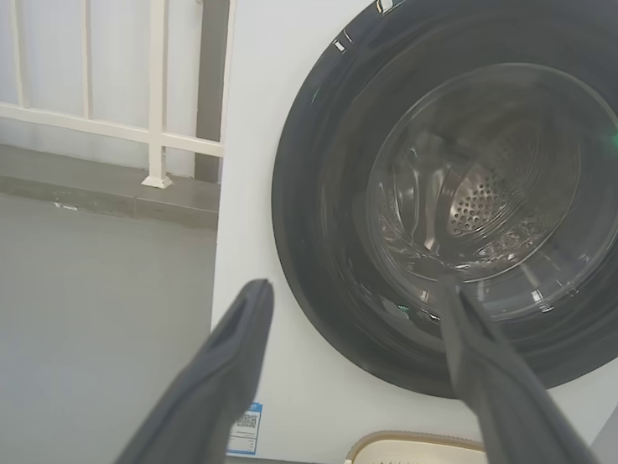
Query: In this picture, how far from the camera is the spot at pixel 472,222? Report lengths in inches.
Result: 19.2 in
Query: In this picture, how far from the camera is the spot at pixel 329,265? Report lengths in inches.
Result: 17.4 in
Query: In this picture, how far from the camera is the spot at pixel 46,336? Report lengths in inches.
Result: 31.8 in
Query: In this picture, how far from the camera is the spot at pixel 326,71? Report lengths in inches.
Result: 13.9 in
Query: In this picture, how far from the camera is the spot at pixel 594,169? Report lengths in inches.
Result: 16.6 in
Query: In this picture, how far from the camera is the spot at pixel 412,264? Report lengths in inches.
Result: 19.6 in
